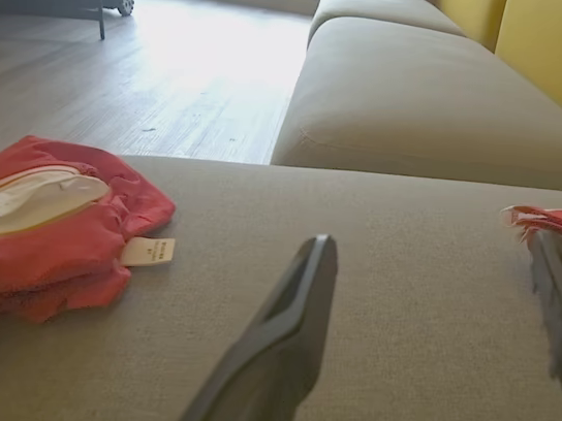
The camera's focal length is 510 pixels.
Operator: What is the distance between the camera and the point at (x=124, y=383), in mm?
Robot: approx. 288 millimetres
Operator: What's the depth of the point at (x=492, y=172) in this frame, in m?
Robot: approx. 0.695 metres
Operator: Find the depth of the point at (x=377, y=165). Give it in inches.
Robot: approx. 27.9 inches
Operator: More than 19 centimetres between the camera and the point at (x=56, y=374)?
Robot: yep
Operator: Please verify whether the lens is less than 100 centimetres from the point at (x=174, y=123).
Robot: nope
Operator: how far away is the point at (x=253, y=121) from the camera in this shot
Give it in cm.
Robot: approx. 175.1 centimetres
